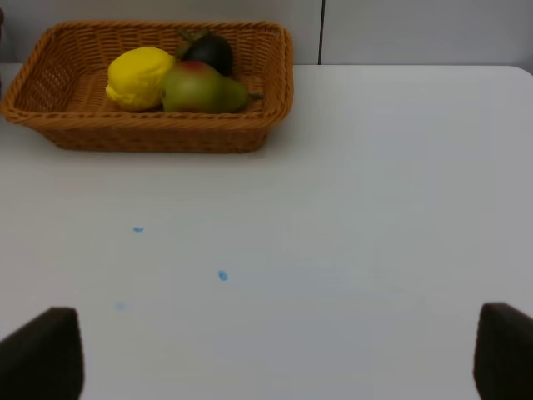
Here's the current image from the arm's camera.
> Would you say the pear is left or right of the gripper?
left
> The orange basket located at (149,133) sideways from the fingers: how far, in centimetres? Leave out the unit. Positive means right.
-12.2
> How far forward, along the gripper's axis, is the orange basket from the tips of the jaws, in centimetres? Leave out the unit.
40.6
